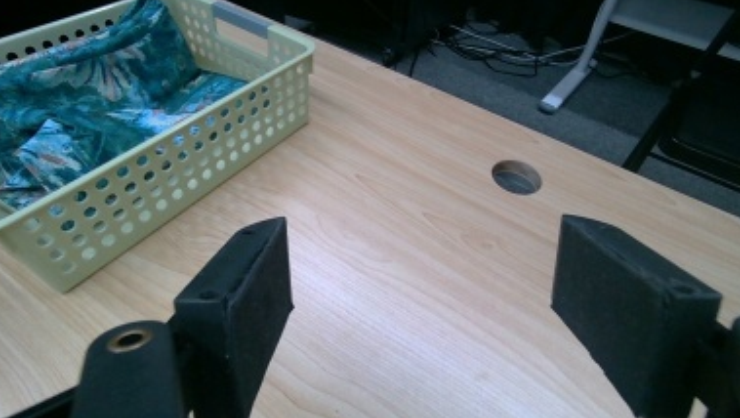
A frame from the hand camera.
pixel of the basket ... column 147, row 147
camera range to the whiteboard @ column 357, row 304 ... Whiteboard not visible.
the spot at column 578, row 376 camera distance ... 11.1 inches.
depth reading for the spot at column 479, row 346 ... 11.6 inches.
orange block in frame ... False.
